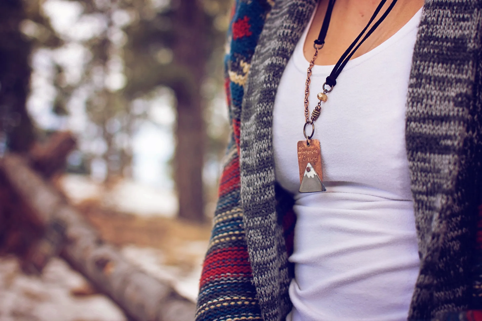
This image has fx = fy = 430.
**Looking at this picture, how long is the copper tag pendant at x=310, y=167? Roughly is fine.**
about 5cm

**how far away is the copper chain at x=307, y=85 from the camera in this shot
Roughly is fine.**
about 42cm

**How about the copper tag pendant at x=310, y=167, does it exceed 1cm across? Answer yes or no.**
yes

